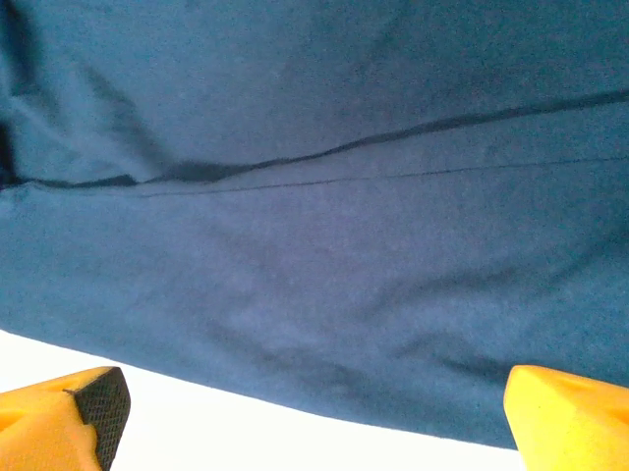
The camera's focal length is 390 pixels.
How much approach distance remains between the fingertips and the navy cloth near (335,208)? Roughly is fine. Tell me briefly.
10 cm more.

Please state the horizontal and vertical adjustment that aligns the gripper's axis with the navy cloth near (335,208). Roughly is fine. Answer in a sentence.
Move the gripper 1 cm to the right and 1 cm up.

